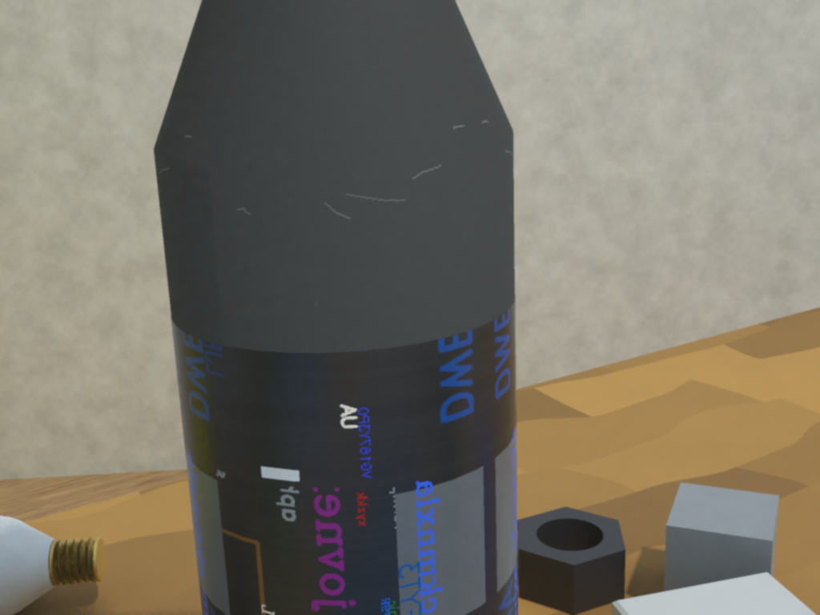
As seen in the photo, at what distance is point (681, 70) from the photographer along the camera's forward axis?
2.406 metres

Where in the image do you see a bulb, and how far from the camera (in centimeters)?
[42, 564], 37.6 centimeters

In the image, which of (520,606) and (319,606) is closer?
(319,606)

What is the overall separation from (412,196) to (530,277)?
2352 millimetres

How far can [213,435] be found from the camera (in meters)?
0.212

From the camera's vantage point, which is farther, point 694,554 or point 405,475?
point 694,554

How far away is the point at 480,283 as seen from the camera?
20.6 cm

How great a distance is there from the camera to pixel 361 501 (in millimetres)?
205

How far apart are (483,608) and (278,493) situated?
54mm

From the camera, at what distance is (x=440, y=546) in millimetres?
213

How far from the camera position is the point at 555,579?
0.373 meters

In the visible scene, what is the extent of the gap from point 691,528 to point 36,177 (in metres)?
2.276

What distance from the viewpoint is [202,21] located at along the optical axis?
0.202m

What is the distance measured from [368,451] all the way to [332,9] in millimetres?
84

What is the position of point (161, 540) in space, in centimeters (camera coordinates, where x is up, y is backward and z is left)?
(-9.8, -43.6, 10.4)

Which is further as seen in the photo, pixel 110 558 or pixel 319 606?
pixel 110 558

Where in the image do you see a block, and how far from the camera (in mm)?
(719,536), 355 mm

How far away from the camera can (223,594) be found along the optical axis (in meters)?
0.224

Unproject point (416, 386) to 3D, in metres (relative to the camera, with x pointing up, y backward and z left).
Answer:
(-0.015, -0.201, -0.001)
